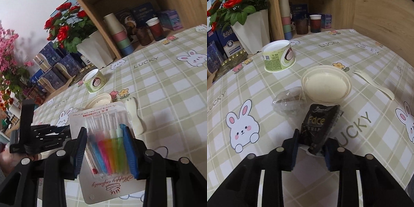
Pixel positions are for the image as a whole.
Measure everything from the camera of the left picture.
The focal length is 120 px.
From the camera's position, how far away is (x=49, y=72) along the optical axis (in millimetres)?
822

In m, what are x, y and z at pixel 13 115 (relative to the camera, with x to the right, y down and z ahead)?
(-1.139, 0.159, 1.201)

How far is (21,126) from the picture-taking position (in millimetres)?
196

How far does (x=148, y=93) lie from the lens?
267 mm

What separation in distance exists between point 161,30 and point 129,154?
1.984ft

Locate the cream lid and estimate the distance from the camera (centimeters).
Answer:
(101, 101), 35.9 centimeters

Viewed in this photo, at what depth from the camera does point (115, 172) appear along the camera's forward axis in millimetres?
108

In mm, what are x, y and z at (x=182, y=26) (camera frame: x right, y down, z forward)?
(430, -416, 443)

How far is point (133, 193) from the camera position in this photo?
0.135m

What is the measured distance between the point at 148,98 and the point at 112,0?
75.8 centimetres

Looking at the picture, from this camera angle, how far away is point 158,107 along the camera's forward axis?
0.733 feet

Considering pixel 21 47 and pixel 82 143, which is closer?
pixel 82 143

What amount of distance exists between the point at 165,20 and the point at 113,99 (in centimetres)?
58.8

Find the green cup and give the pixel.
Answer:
(94, 81)

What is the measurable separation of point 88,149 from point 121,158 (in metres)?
0.036

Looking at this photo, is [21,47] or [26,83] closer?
[21,47]

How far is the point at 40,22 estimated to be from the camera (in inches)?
28.72

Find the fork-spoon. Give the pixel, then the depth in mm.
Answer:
(134, 116), 242 mm

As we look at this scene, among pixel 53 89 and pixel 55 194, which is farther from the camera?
pixel 53 89

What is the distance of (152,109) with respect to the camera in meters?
0.227
